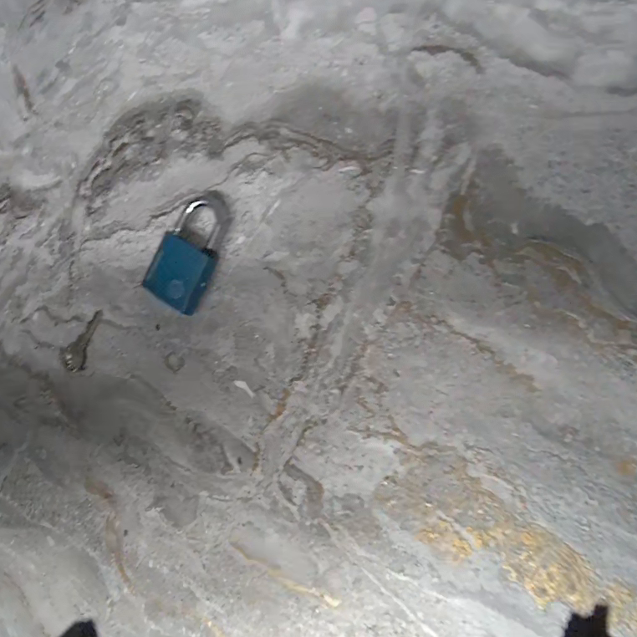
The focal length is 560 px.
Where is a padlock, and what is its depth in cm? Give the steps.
Location: (185, 258)
Opposite edges: (165, 303), (217, 193)
Apparent size = √((217 - 165)² + (303 - 193)²) = 122 px
Real size ≈ 6.7 cm
Depth = focal length · real size / apparent size = 560 · 6.7 / 122 = 30.8 cm
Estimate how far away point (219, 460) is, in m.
0.310
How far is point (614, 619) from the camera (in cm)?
22.5
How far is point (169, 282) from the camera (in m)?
0.320
